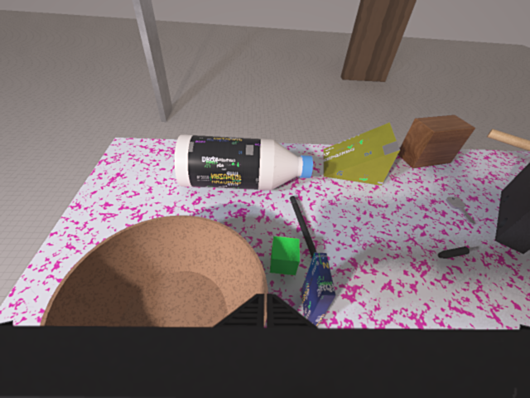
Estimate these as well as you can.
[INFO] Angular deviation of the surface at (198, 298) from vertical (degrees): 90 deg
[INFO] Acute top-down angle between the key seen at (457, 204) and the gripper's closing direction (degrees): 85 deg
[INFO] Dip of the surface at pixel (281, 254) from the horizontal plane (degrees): 0 deg
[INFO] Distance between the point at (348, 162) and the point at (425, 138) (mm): 122 millimetres
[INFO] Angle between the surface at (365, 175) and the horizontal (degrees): 90 deg
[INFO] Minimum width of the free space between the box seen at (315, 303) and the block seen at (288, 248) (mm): 17 millimetres
